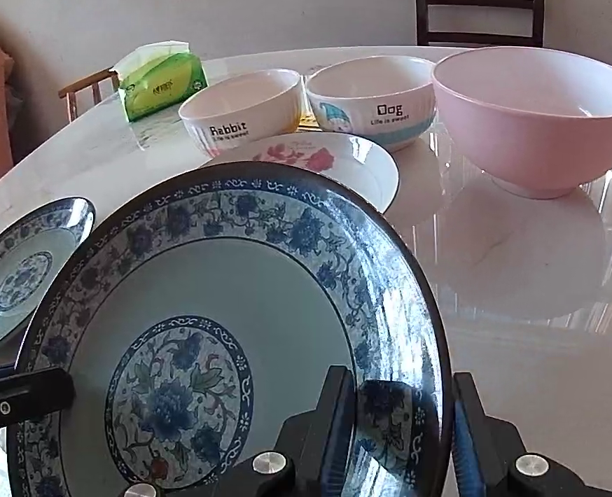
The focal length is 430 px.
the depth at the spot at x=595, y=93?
24.6 centimetres
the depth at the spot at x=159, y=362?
16.0 centimetres
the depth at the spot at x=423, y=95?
29.5 centimetres
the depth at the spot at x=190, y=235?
17.3 centimetres
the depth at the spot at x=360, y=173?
30.1 centimetres
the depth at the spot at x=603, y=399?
14.6 centimetres
